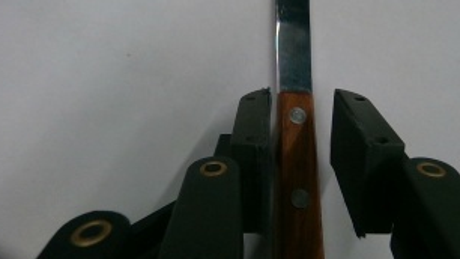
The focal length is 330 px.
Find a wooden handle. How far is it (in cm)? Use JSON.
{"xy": [298, 258], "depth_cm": 8.0}
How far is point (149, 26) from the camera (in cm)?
13.2
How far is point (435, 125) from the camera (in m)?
0.127
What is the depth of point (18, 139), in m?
0.109
